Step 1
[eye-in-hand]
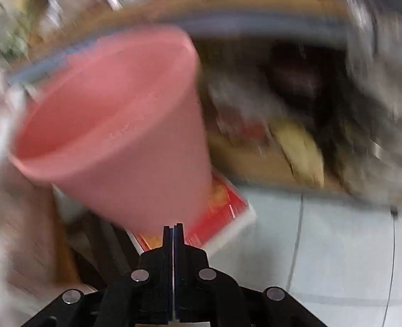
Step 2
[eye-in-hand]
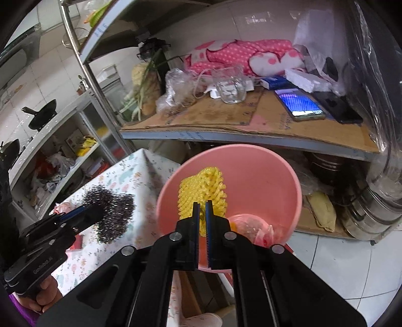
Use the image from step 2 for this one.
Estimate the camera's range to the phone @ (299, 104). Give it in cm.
25.4 cm
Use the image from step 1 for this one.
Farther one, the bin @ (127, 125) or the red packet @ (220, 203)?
the red packet
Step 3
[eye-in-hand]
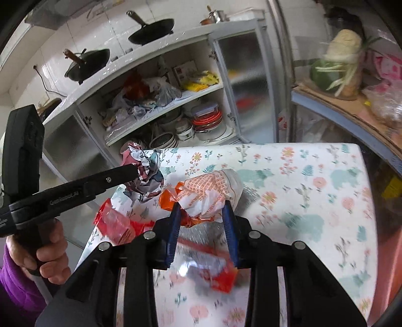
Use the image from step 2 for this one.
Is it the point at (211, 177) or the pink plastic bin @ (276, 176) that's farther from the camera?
the pink plastic bin @ (276, 176)
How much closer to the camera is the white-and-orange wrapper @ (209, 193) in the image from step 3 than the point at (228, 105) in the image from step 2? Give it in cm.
23.7 cm
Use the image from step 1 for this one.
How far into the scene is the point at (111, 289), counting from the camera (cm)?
6.2 cm
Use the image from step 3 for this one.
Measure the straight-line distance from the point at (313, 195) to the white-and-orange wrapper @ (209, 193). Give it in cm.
16.9 cm
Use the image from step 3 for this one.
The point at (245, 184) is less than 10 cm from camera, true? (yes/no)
no
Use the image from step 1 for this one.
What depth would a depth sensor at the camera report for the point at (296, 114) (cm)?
47.2 cm
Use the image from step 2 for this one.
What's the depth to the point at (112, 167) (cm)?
40.5 cm
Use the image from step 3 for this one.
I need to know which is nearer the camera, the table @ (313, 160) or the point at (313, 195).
the point at (313, 195)
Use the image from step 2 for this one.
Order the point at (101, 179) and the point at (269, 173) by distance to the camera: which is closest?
the point at (269, 173)
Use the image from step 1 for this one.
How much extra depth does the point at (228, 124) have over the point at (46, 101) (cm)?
29.9 cm
